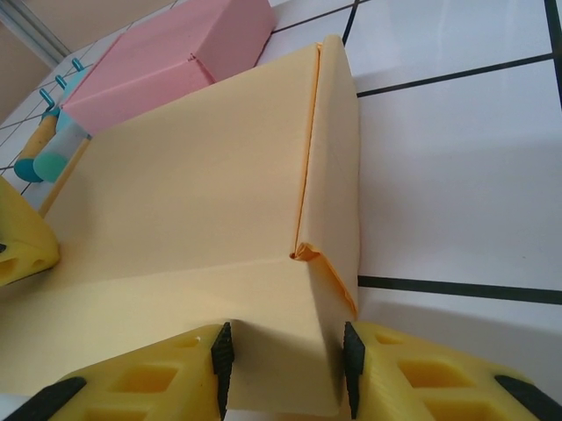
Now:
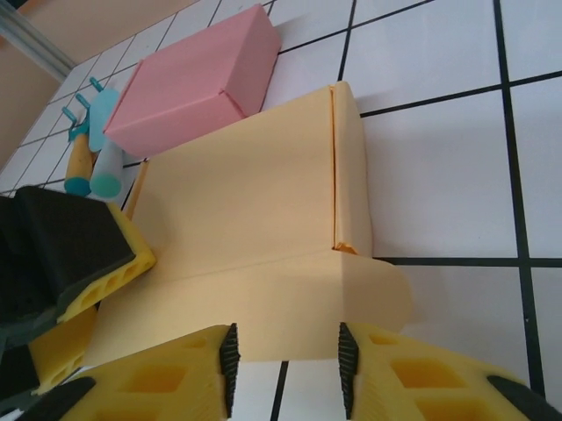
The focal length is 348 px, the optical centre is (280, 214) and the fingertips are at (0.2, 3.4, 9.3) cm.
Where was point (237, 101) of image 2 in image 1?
[210, 71]
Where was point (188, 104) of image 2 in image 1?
[152, 72]
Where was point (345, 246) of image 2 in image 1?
[310, 250]
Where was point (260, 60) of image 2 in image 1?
[246, 32]
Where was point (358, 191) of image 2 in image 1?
[342, 177]
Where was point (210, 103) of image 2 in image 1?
[178, 72]
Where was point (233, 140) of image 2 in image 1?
[192, 109]
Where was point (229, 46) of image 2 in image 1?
[210, 11]
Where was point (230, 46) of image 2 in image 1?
[211, 10]
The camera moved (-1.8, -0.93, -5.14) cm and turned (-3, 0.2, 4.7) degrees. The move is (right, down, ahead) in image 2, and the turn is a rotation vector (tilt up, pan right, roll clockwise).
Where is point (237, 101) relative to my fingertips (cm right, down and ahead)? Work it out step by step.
Same point in image 1: (210, 71)
Lens distortion: small
Corrected for the turn = (210, 71) rotated by (3, -0.2, -4.7) degrees = (195, 56)
Shift in y = 56 - 101 = -45 px
Pixels from centre = 56 - 214 = -158 px
Depth = (focal length * move down - pixels from centre * move ahead) / shift = (348 * (-0.93) - (-158) * (-5.14)) / (-45) = (-323.64 - 812.12) / (-45) = -1135.76 / (-45) = 25.2 cm
Right of the camera = (x - centre x) * depth / focal length = (237 - 280) * 25.2 / 348 = -3.1 cm
Down from the camera = (y - centre y) * depth / focal length = (101 - 214) * 25.2 / 348 = -8.2 cm
From the fingertips = (right, down, depth) - fingertips = (-3.1, -8.2, 25.2) - (0.2, 3.4, 9.3) = (-3.3, -11.6, 15.9) cm
Between the fingers? no
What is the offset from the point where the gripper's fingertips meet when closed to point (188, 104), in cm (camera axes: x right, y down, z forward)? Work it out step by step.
Same point in image 1: (152, 72)
Lens distortion: small
Corrected for the turn = (152, 72) rotated by (3, -0.2, -4.7) degrees = (135, 61)
Shift in x = 135 - 188 = -53 px
Pixels from centre = 135 - 280 = -145 px
Depth = (focal length * move right - pixels from centre * move ahead) / shift = (348 * (-1.8) - (-145) * (-5.14)) / (-53) = (-626.4 - 745.3) / (-53) = -1371.7 / (-53) = 25.9 cm
Right of the camera = (x - centre x) * depth / focal length = (188 - 280) * 25.9 / 348 = -6.8 cm
Down from the camera = (y - centre y) * depth / focal length = (104 - 214) * 25.9 / 348 = -8.2 cm
From the fingertips = (right, down, depth) - fingertips = (-6.8, -8.2, 25.9) - (0.2, 3.4, 9.3) = (-7.0, -11.6, 16.6) cm
Between the fingers? no
